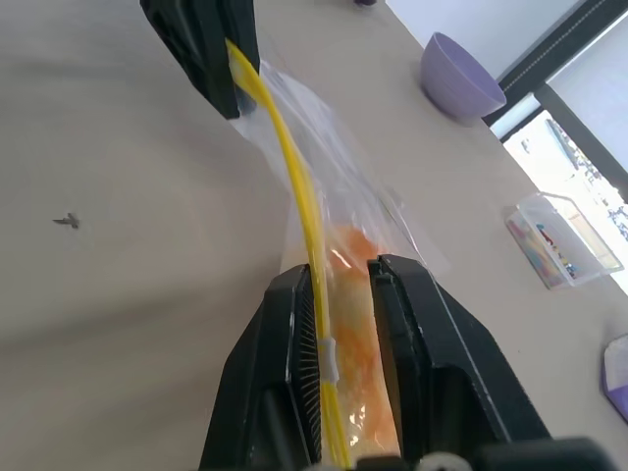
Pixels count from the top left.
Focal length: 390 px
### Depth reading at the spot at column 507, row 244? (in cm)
38.7

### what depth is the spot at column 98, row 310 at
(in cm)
12.4

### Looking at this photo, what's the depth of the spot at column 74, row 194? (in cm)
13.9

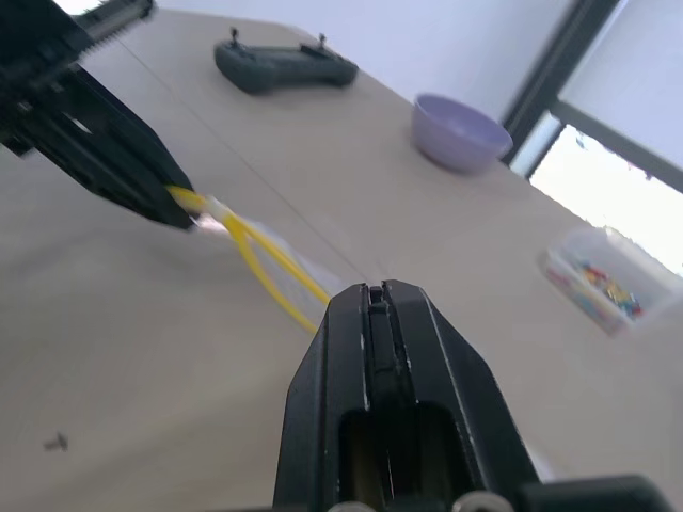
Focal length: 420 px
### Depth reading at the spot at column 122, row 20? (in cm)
16.6

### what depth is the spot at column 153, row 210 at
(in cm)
18.1

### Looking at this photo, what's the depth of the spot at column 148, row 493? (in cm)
15.1

